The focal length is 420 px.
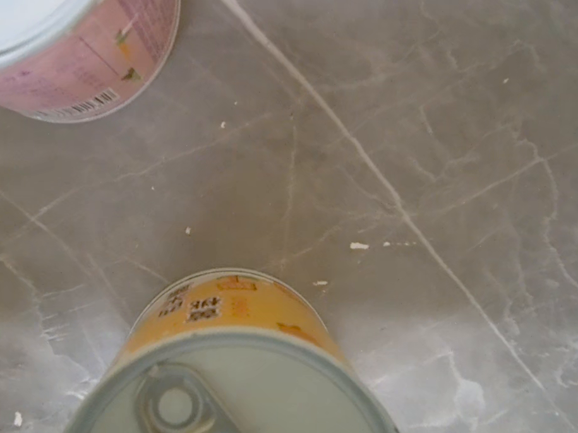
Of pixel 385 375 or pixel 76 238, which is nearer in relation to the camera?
pixel 76 238

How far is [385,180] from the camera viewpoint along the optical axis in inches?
6.04

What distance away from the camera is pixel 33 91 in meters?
0.095

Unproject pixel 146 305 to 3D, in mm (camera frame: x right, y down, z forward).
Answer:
(-49, 29, 141)

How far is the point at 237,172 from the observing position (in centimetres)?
14.4

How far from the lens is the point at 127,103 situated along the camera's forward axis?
0.136 meters

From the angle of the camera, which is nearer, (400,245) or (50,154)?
(50,154)

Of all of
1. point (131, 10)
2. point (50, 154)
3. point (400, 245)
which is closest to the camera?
point (131, 10)

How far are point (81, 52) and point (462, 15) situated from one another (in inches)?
4.95

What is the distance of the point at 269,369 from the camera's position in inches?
3.39

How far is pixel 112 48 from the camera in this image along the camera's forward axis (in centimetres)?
9.8

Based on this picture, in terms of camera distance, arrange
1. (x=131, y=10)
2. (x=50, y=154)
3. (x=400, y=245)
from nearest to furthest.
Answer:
(x=131, y=10) < (x=50, y=154) < (x=400, y=245)

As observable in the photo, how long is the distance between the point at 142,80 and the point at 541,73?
0.135 m

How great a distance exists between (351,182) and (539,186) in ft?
0.217

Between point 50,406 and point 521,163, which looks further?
point 521,163

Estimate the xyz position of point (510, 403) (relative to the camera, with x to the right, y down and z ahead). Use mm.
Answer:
(78, 63, 166)

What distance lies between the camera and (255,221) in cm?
14.6

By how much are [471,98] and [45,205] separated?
14.9 centimetres

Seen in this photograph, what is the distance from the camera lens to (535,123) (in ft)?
0.530

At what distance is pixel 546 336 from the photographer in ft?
0.548

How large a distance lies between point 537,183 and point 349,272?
7.1 centimetres

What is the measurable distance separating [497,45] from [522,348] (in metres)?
0.100

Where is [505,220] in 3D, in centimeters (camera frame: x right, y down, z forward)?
(7.4, 0.1, 16.2)
